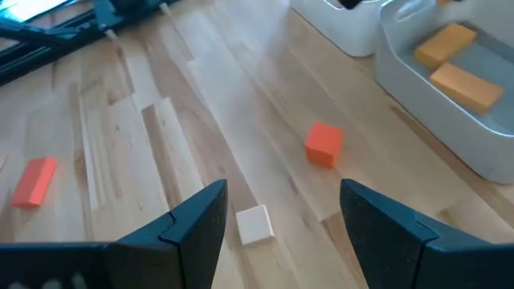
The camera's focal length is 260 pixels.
The side offset from the fingertips to the plain wood cube seen at (254, 224) works out to 0.7 inches left.
The distance between the lens and the plain wood cube seen at (254, 224) is 9.6 inches.
For pointing at the plain wood cube seen at (254, 224), the required shift in the wrist image is down.
The left/right displacement of the orange block seen at (36, 177) relative to the tool tip is 11.5 inches left.
Looking down the gripper's axis, the fingertips are behind the orange block seen at (36, 177) by 7.5 inches.
